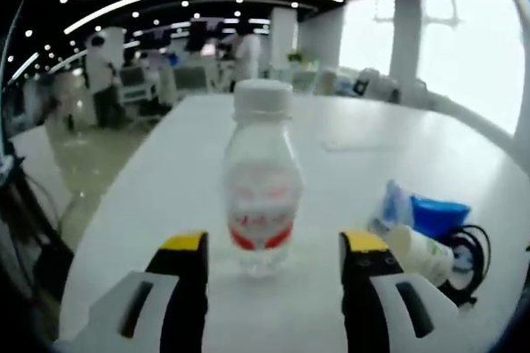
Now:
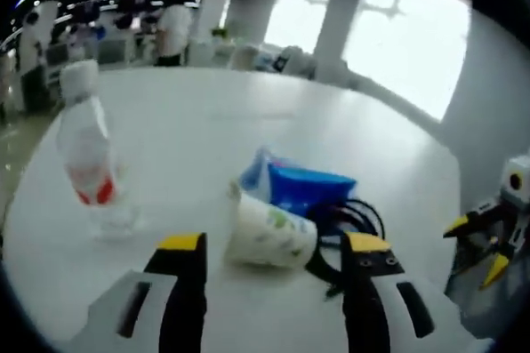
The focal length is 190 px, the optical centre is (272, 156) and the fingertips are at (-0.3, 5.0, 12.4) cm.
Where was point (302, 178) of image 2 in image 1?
[433, 207]
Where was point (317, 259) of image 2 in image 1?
[447, 280]
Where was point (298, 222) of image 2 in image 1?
[443, 249]
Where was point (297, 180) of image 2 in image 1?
[430, 209]
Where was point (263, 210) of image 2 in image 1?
[423, 240]
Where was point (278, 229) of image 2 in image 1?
[433, 256]
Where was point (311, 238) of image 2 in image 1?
[450, 263]
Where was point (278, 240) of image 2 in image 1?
[432, 265]
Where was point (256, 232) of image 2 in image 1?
[422, 259]
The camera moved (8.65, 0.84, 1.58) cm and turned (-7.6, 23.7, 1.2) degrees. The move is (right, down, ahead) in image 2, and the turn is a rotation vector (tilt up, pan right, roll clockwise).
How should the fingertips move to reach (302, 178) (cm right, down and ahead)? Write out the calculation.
In image 1: (433, 207)
Lens distortion: too large to triangulate
Estimated depth: about 23.2 cm
Right of the camera = (x - centre x) * depth / focal length = (302 - 272) * 23.2 / 190 = 3.7 cm
Down from the camera = (y - centre y) * depth / focal length = (178 - 156) * 23.2 / 190 = 2.7 cm
From the fingertips = (right, down, depth) - fingertips = (3.7, 2.7, 23.2) - (-0.3, 5.0, 12.4) = (4.0, -2.3, 10.8) cm
Would the fingertips close on that exact spot? no
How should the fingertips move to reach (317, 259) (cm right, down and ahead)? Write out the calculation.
In image 1: (447, 280)
Lens distortion: too large to triangulate
Estimated depth: about 18.2 cm
Right of the camera: about 5.0 cm
Down from the camera: about 11.2 cm
From the fingertips = (right, down, depth) - fingertips = (5.0, 11.2, 18.2) - (-0.3, 5.0, 12.4) = (5.3, 6.2, 5.8) cm
Would the fingertips close on that exact spot? no
